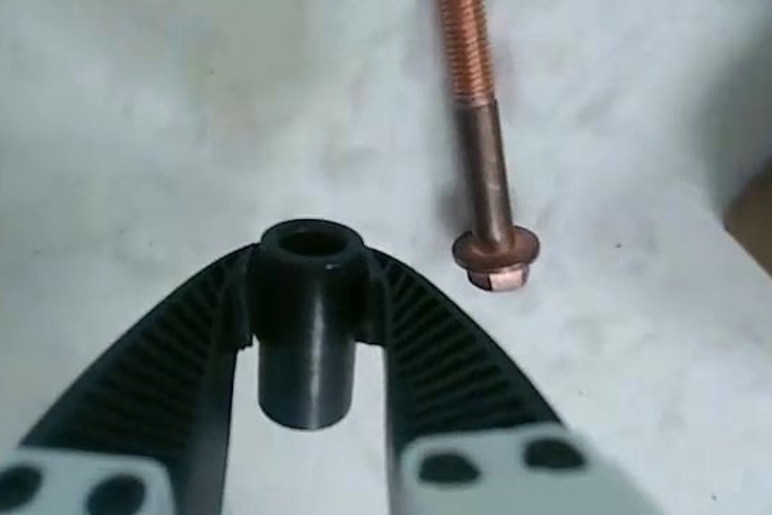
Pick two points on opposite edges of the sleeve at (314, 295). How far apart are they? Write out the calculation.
Physical size: about 4.2 cm
Edges: (311, 219), (321, 429)
Size in the image = sqrt((321 - 311)^2 + (429 - 219)^2) = 210 px
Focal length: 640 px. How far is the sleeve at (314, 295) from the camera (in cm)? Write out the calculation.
Depth = focal length * physical size / size in the image = 640 * 4.2 / 210 = 12.8 cm
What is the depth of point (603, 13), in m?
0.14
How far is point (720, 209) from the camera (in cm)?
15.4
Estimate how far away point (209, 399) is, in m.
0.09
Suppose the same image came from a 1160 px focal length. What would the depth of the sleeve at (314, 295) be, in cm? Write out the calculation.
Depth = focal length * physical size / size in the image = 1160 * 4.2 / 210 = 23.2 cm
